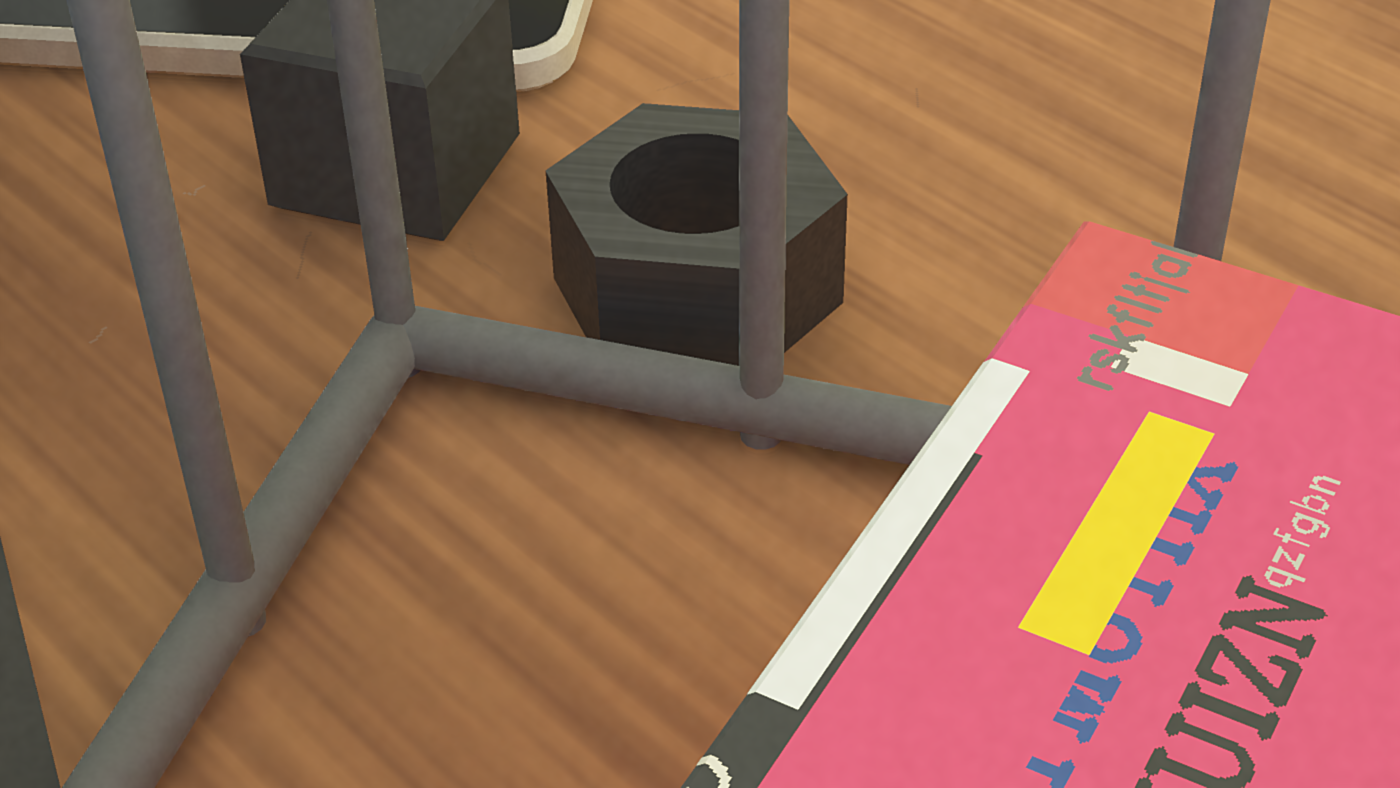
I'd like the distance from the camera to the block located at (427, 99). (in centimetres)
31.0 cm.
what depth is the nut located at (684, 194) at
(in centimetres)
32.2 cm.
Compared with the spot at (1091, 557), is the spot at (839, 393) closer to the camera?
Nope.
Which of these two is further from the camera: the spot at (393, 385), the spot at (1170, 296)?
The spot at (393, 385).
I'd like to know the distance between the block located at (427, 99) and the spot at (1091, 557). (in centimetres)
16.4 cm.
